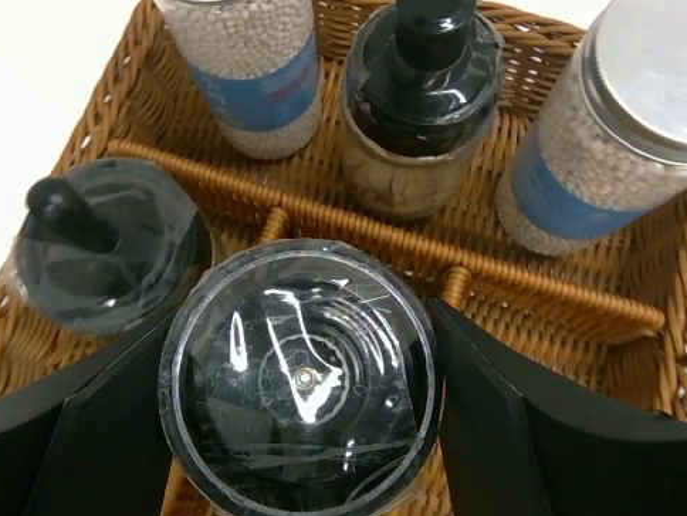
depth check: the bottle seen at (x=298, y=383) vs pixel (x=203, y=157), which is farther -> pixel (x=203, y=157)
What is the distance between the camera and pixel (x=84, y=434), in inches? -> around 3.3 inches
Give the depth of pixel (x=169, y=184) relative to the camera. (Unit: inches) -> around 7.4 inches
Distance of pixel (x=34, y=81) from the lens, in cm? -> around 33.2 centimetres
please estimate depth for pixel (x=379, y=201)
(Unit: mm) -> around 275 millimetres
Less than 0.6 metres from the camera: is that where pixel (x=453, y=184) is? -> yep
